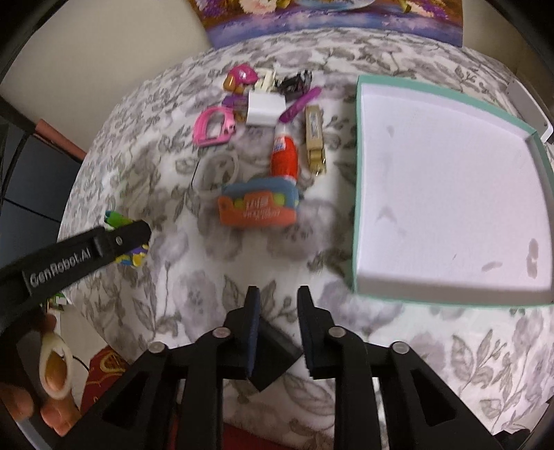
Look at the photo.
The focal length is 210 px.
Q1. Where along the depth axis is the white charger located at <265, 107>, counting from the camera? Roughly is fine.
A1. 19 cm

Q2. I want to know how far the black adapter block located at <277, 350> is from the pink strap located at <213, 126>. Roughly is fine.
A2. 28 cm

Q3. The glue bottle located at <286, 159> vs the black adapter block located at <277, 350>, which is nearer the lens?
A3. the black adapter block

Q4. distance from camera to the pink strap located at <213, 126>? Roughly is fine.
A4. 26 cm

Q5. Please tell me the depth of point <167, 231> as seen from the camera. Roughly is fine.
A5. 23 cm

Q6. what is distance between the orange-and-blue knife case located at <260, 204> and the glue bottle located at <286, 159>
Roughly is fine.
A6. 5 cm

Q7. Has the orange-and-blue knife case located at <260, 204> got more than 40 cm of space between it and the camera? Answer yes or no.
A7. no

